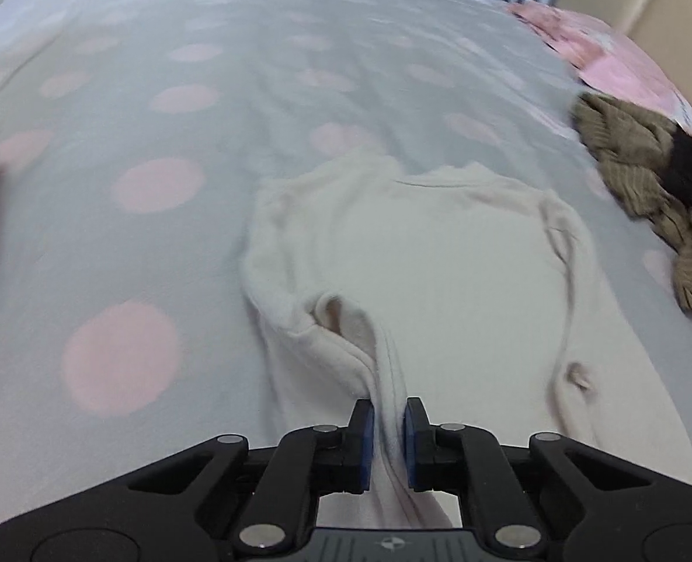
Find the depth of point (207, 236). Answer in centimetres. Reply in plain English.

From the viewpoint of this photo, point (207, 236) is 29.2 cm away.

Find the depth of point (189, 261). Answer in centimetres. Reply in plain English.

From the viewpoint of this photo, point (189, 261) is 27.5 cm away.

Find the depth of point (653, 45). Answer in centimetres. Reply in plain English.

From the viewpoint of this photo, point (653, 45) is 96.0 cm away.

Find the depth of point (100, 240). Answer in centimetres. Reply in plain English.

From the viewpoint of this photo, point (100, 240) is 27.2 cm away.

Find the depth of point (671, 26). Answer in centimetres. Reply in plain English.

From the viewpoint of this photo, point (671, 26) is 87.2 cm away.

